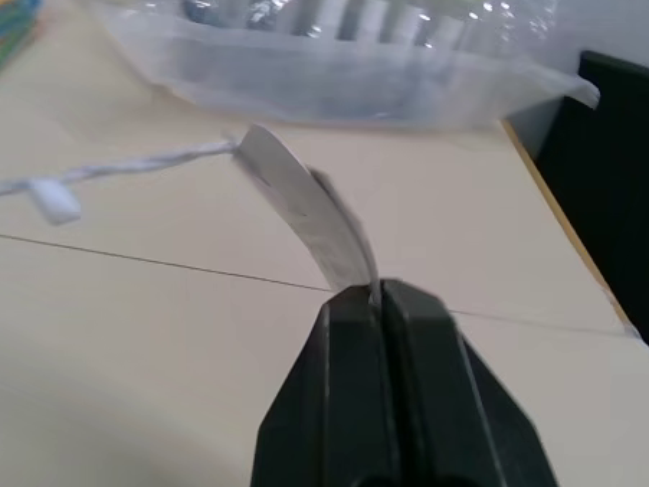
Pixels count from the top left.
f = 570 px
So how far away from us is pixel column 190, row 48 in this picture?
Roughly 34.9cm.
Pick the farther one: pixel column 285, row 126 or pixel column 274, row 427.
I'd go with pixel column 285, row 126.
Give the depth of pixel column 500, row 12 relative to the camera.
I'd say 44.8cm.
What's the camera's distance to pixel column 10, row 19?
39.0cm.
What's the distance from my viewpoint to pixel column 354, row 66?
Pixel column 354, row 66 sits about 42.1cm away.
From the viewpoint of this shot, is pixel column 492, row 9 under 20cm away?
No
